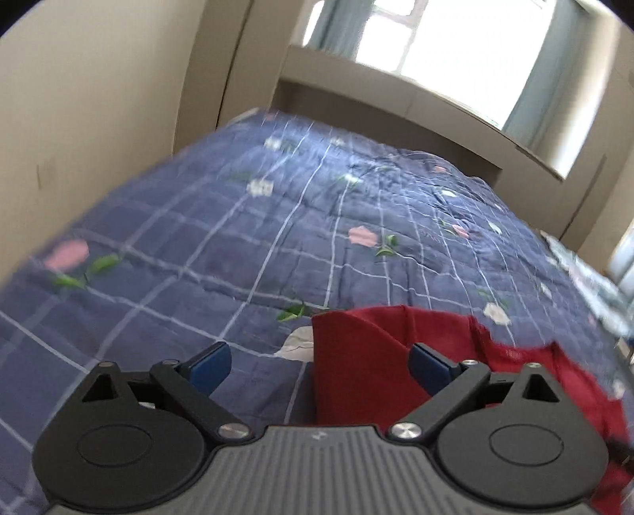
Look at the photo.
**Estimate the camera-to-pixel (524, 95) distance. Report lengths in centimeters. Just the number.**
144.1

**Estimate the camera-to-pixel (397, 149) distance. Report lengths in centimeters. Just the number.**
101.7

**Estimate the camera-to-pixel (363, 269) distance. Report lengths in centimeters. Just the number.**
33.9

